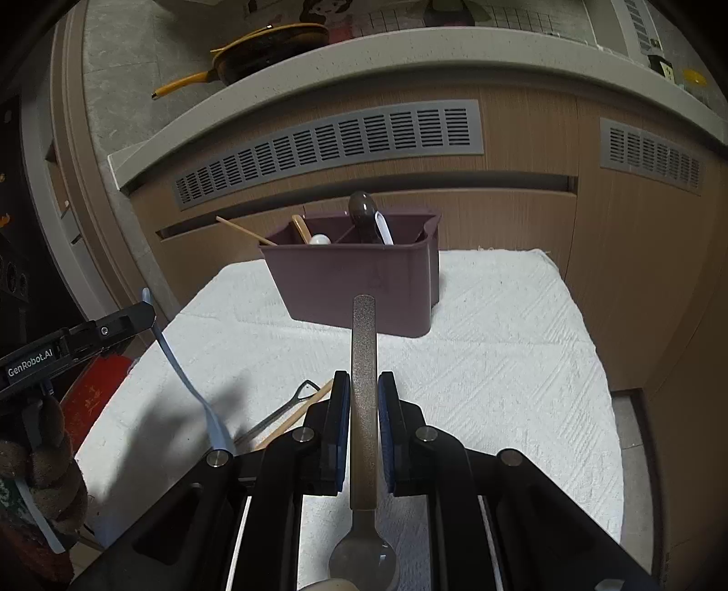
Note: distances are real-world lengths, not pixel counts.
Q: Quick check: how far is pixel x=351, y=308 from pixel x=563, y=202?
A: Around 35.0 cm
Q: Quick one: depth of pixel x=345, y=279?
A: Around 26.9 cm
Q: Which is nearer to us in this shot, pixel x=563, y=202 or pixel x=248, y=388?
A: Pixel x=248, y=388
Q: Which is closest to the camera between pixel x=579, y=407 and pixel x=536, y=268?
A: Pixel x=579, y=407
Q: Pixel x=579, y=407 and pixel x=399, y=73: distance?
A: Around 42.9 cm
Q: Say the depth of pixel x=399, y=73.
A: Around 27.3 cm
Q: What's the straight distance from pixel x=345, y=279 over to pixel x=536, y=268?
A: Around 26.8 cm
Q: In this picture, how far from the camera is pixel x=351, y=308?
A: Around 29.2 cm
